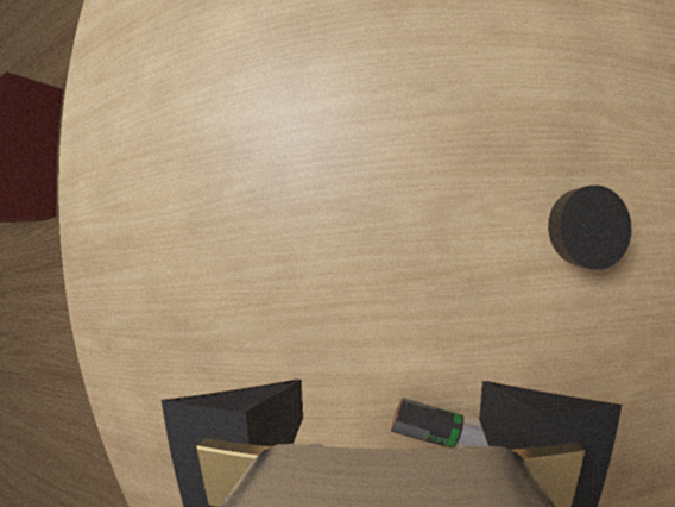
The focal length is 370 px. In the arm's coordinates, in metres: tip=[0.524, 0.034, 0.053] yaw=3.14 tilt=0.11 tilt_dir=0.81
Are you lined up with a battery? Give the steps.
Battery: pixel (436, 425)
Going straight down, the gripper lands at: (401, 350)
Offset right in the image ~ 0.022 m
Offset up in the image ~ -0.037 m
Image right, in the arm's axes = (cos(yaw), sin(yaw)) = (cos(3.14), sin(3.14)) = (-1.000, 0.002)
Image up, in the arm's axes = (-sin(yaw), cos(yaw)) = (-0.002, -1.000)
Move = offset right * image right + offset up * image up = 0.022 * (-1.000, 0.002) + (-0.037) * (-0.002, -1.000) = (-0.022, 0.037) m
New position = tip + move = (0.524, 0.034) + (-0.022, 0.037) = (0.502, 0.071) m
Distance to move = sqrt((-0.022)**2 + 0.037**2) = 0.043 m
Lined up (within 0.02 m)? 0.043 >= 0.02, so no
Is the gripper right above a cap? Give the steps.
Cap: pixel (590, 227)
Going straight down, the gripper lands at: (401, 350)
Offset right in the image ~ 0.099 m
Offset up in the image ~ 0.070 m
Image right, in the arm's axes = (cos(yaw), sin(yaw)) = (cos(3.14), sin(3.14)) = (-1.000, 0.002)
Image up, in the arm's axes = (-sin(yaw), cos(yaw)) = (-0.002, -1.000)
Move = offset right * image right + offset up * image up = 0.099 * (-1.000, 0.002) + 0.070 * (-0.002, -1.000) = (-0.099, -0.070) m
New position = tip + move = (0.524, 0.034) + (-0.099, -0.070) = (0.425, -0.036) m
Distance to move = sqrt((-0.099)**2 + (-0.070)**2) = 0.121 m
Lined up (within 0.02 m)? 0.121 >= 0.02, so no
